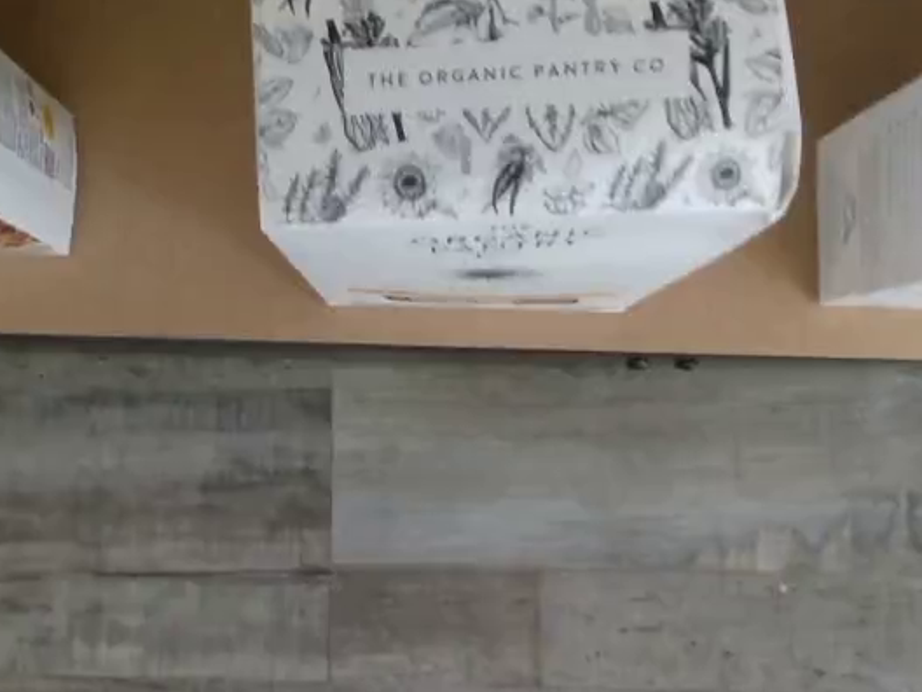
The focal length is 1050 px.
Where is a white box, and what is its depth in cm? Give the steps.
Pixel: (870, 161)
Opposite edges: (869, 109), (869, 304)
Size in the image = 304 − 109 = 195 px
Actual size ≈ 6.8 cm
Distance from the camera = focal length × actual size ÷ size in the image = 1050 × 6.8 ÷ 195 = 36.6 cm
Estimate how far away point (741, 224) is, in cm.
25.0
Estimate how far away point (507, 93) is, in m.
0.24
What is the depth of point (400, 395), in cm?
49.4
